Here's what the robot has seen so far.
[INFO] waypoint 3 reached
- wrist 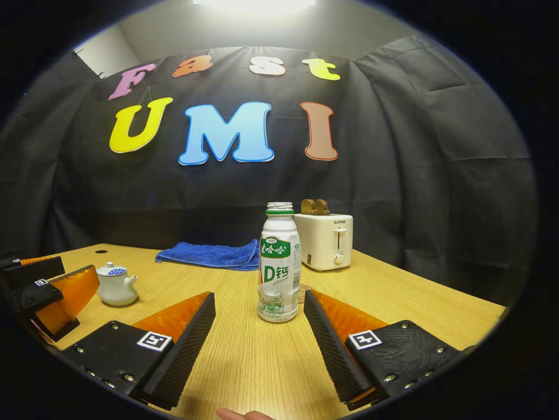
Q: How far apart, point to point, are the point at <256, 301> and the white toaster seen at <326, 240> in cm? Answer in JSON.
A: {"answer_cm": 21.6}
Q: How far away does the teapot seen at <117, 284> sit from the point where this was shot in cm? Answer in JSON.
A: {"answer_cm": 17.8}
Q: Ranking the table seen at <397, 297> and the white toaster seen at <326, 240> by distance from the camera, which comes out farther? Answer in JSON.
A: {"answer": "white toaster"}
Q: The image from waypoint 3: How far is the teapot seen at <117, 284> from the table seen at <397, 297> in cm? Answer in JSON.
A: {"answer_cm": 47.7}
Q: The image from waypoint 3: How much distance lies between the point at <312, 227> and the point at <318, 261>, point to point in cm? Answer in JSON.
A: {"answer_cm": 9.1}
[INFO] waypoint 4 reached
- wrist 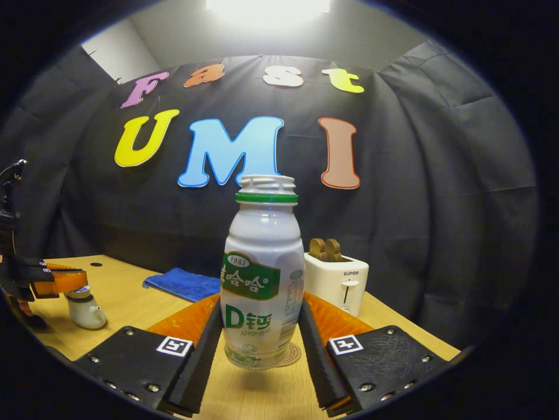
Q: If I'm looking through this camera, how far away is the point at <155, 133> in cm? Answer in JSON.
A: {"answer_cm": 51.0}
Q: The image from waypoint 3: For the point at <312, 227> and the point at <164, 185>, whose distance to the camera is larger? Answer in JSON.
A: {"answer": "point at <164, 185>"}
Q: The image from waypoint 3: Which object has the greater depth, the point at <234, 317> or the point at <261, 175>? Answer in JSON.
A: {"answer": "point at <261, 175>"}
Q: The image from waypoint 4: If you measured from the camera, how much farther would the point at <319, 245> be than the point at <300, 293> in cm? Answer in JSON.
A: {"answer_cm": 27.5}
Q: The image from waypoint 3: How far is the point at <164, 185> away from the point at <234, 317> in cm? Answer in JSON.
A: {"answer_cm": 51.0}
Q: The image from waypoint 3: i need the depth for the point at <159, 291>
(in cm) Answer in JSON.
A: {"answer_cm": 26.7}
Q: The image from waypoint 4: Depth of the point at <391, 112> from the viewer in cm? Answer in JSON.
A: {"answer_cm": 55.1}
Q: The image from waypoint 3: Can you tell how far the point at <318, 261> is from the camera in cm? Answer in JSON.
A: {"answer_cm": 41.4}
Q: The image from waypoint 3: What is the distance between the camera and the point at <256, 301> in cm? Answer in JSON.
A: {"answer_cm": 28.5}
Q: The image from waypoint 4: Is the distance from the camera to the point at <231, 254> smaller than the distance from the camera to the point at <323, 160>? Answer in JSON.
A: {"answer": true}
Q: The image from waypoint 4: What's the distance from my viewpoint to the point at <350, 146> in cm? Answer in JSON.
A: {"answer_cm": 55.0}
